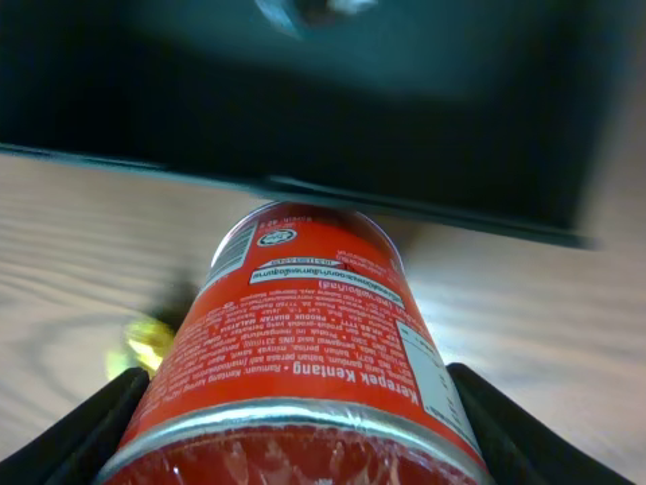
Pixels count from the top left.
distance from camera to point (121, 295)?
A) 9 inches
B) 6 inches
A)

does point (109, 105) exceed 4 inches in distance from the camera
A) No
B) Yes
B)

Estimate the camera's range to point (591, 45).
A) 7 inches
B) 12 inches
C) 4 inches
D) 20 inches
A)

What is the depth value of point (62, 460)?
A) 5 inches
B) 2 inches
B)

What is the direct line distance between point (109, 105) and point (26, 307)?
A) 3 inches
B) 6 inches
B)

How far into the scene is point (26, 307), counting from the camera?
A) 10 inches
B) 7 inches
A)

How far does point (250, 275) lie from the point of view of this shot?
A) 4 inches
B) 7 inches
A)

